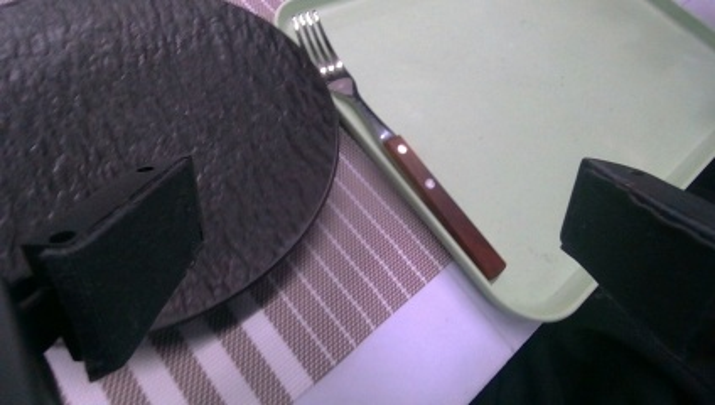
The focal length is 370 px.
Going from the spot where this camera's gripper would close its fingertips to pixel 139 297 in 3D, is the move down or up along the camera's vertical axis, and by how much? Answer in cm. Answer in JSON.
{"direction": "down", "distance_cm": 2.2}

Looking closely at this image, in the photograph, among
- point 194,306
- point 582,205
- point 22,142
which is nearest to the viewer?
point 582,205

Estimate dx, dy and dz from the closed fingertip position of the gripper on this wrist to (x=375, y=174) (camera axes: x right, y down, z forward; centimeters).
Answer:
(0.6, -1.2, 11.3)

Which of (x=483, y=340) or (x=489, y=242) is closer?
(x=483, y=340)

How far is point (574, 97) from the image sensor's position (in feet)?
0.934

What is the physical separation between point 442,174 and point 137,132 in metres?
0.175

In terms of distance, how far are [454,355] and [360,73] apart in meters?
0.186

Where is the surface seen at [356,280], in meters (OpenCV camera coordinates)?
(-0.001, 0.040, 0.188)

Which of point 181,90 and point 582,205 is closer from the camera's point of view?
point 582,205

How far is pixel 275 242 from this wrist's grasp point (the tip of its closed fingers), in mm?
77

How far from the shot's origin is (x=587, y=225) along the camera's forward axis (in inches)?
3.12

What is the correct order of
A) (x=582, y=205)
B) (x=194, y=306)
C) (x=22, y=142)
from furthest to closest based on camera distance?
(x=22, y=142)
(x=194, y=306)
(x=582, y=205)

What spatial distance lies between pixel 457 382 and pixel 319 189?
4.50 inches

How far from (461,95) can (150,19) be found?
206 millimetres

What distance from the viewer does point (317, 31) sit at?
26.2 centimetres

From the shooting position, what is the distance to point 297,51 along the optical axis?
226 millimetres

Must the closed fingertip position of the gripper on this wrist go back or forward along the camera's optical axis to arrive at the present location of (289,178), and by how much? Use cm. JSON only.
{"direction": "forward", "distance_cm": 8.0}

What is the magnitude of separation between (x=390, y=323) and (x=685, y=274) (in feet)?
0.444

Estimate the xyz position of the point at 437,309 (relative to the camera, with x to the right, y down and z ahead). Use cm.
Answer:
(4.1, 5.5, 18.9)

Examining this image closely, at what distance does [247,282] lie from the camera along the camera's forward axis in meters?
0.155

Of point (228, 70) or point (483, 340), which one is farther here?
point (228, 70)

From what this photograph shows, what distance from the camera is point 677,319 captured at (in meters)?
0.063

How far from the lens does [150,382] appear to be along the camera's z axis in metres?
0.151

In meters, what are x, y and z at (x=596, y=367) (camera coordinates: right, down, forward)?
(0.145, 0.100, 0.220)

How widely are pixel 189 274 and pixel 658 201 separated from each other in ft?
0.524

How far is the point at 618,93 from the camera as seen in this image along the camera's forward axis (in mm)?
297

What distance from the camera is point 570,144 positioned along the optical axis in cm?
26.0
